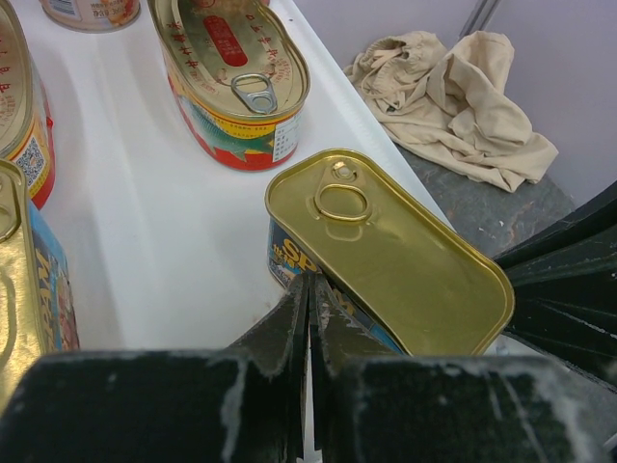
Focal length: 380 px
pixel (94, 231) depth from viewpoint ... 18.0 cm
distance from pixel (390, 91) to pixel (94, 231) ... 64.1 cm
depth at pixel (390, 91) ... 70.8 cm
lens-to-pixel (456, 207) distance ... 64.8 cm
